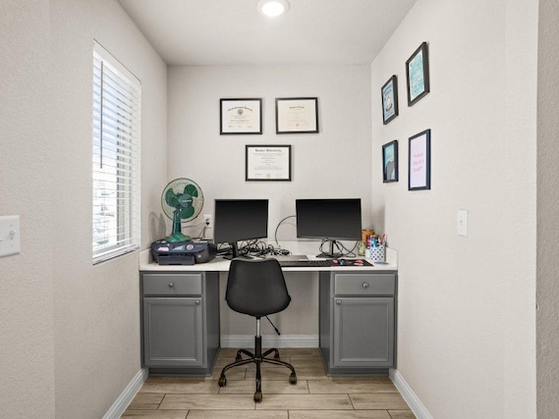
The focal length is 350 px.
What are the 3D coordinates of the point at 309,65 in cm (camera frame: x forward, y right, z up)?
(312, 27, 129)

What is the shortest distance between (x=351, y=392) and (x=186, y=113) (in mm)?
2590

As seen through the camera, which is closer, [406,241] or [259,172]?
[406,241]

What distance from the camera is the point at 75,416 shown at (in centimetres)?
163

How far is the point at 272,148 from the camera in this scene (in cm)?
312

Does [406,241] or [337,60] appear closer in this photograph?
[406,241]

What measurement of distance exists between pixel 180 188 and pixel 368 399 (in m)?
2.01

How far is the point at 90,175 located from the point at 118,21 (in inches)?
40.2

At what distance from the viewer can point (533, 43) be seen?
1.01 metres

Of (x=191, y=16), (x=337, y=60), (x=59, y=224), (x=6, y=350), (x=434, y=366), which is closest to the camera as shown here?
(x=6, y=350)

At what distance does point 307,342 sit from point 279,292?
103 cm

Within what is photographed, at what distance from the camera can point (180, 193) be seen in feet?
8.81

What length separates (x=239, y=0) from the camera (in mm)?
2109

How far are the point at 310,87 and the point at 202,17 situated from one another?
1169 millimetres

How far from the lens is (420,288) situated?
6.94ft

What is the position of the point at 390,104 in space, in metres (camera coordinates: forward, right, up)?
(2.62, 0.82, 0.78)

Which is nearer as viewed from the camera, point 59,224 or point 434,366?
point 59,224

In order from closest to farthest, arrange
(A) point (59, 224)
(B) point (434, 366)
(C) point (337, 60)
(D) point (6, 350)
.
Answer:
(D) point (6, 350)
(A) point (59, 224)
(B) point (434, 366)
(C) point (337, 60)

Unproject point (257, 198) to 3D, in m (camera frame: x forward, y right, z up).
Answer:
(3.13, -0.20, 0.10)

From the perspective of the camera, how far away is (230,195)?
123 inches

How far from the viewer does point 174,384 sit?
2471mm

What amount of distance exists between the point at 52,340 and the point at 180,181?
1747 mm

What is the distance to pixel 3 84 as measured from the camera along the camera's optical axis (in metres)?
0.89
